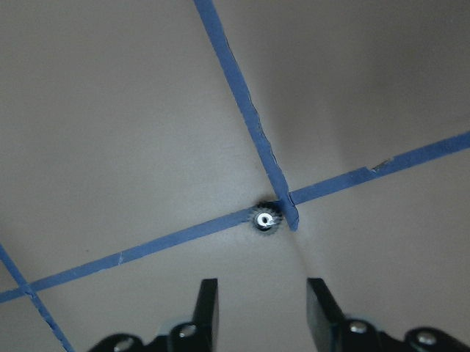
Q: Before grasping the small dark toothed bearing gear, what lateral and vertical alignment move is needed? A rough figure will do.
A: 9 millimetres right; 22 millimetres up
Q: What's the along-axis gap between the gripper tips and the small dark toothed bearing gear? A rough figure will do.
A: approximately 78 millimetres
